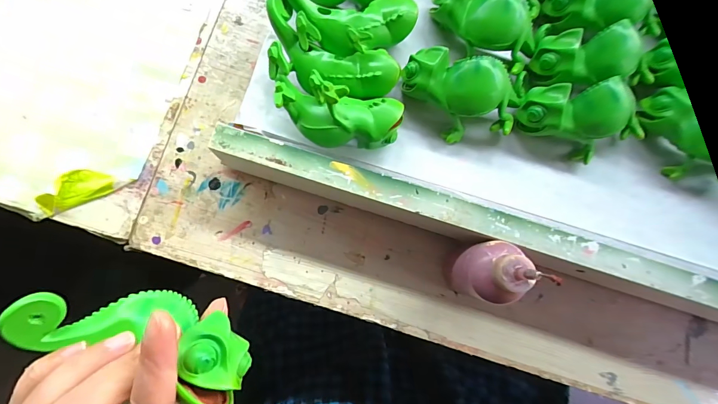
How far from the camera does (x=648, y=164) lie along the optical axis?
28.8cm

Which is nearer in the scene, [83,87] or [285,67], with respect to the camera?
[285,67]

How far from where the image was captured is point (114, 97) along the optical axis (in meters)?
0.288

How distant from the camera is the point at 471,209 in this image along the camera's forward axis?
0.753 feet

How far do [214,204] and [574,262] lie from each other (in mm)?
251

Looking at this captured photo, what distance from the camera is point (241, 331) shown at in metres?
0.508

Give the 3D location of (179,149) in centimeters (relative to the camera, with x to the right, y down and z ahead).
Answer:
(-13.8, -4.1, 28.1)

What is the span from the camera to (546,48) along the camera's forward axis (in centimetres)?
27.0

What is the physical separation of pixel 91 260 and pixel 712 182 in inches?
24.75

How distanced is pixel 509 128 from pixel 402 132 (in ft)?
0.253

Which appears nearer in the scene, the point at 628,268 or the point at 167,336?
the point at 167,336

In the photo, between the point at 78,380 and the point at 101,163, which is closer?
the point at 78,380

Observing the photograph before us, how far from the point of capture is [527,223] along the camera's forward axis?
0.755 ft

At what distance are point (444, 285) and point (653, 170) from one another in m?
0.189

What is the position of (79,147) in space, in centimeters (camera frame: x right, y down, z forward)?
(-21.3, -4.2, 27.9)

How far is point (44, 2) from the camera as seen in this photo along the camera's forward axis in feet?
0.976

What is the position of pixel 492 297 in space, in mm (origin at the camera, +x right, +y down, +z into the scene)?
(77, 55, 211)

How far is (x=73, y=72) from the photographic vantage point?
290mm

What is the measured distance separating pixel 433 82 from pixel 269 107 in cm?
12.4

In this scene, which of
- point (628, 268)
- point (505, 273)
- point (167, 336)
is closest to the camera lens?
point (167, 336)

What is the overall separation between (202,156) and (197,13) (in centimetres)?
12.1

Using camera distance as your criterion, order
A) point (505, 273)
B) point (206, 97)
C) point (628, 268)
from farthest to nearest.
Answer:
1. point (206, 97)
2. point (628, 268)
3. point (505, 273)

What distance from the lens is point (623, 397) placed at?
0.891 ft
